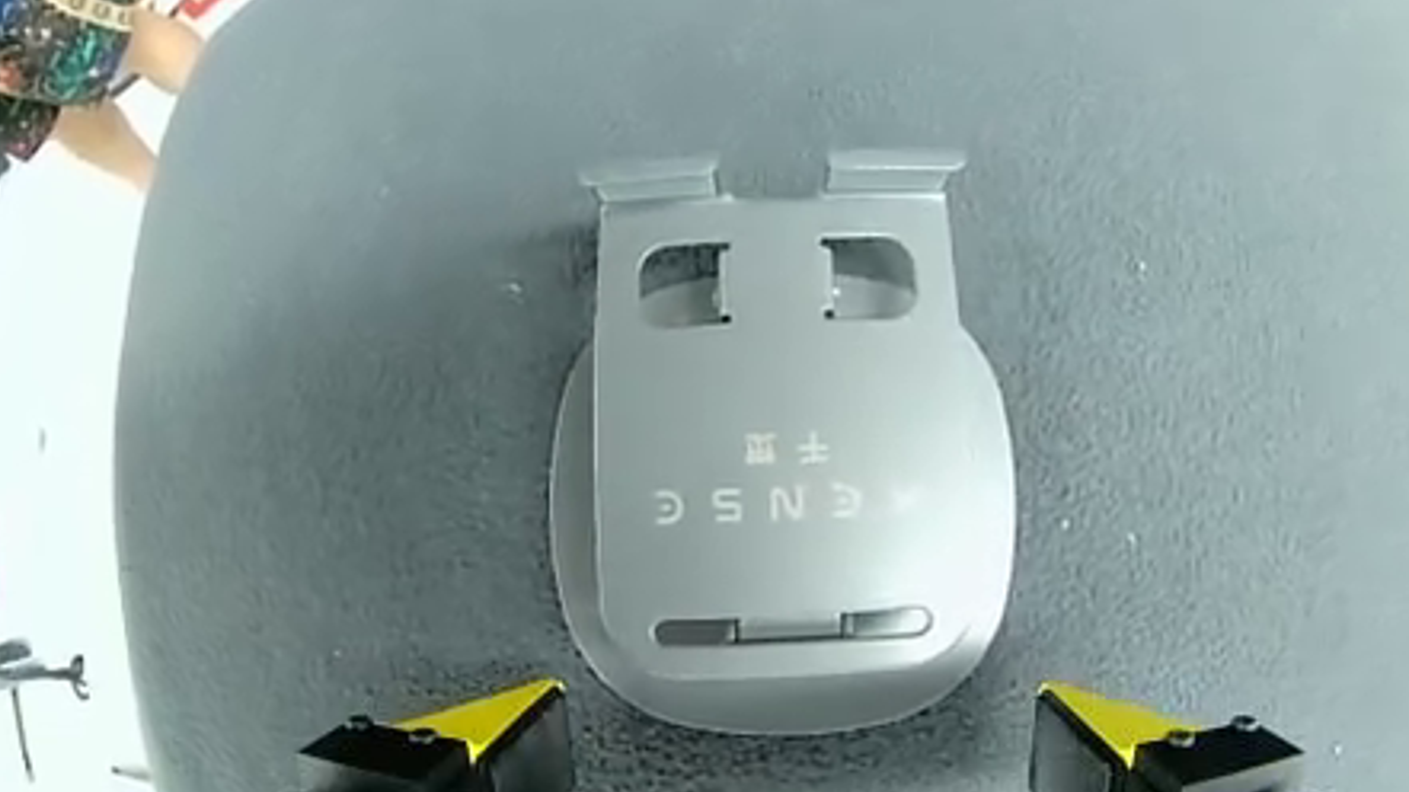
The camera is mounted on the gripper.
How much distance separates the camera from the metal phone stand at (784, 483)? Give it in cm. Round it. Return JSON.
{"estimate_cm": 10}
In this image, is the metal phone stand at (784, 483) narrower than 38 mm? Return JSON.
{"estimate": false}
